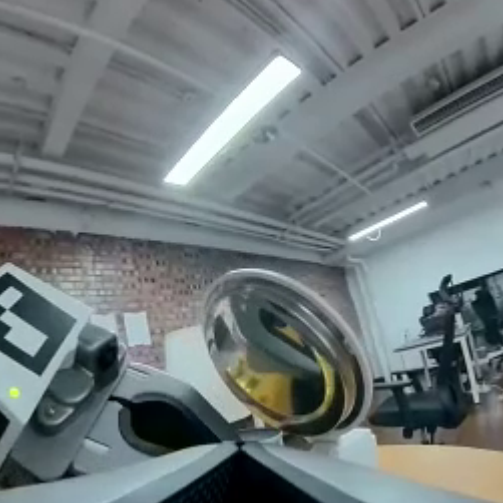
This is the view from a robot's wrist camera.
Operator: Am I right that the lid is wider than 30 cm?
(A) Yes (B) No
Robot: (B)
